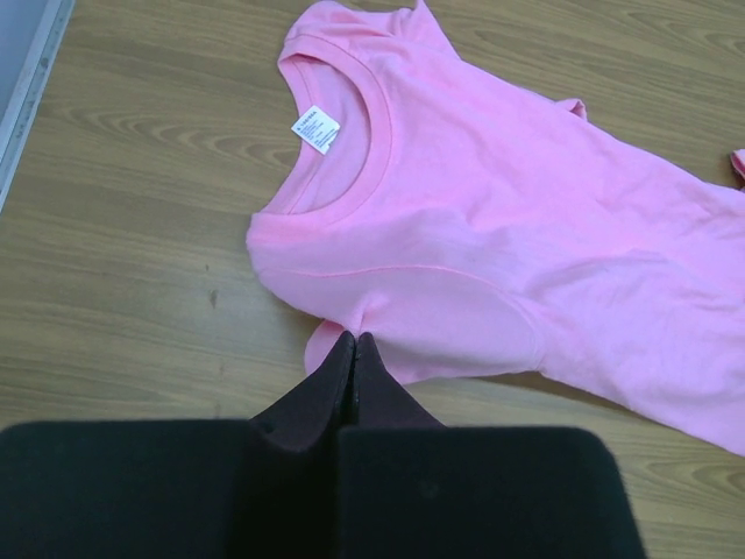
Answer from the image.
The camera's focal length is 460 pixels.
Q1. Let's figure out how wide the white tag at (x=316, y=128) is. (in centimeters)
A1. 3.5

